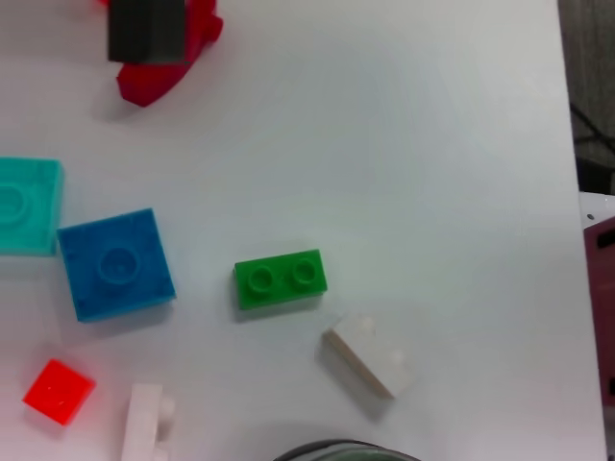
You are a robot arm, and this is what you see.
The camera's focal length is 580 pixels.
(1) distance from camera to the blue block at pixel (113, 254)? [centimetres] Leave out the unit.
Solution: 20
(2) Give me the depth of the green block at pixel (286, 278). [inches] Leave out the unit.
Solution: 8
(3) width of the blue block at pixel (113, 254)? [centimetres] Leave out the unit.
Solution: 3
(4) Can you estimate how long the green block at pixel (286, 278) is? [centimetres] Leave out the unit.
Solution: 3
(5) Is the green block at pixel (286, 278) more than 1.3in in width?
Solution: No
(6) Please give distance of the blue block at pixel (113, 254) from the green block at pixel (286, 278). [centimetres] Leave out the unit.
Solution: 6
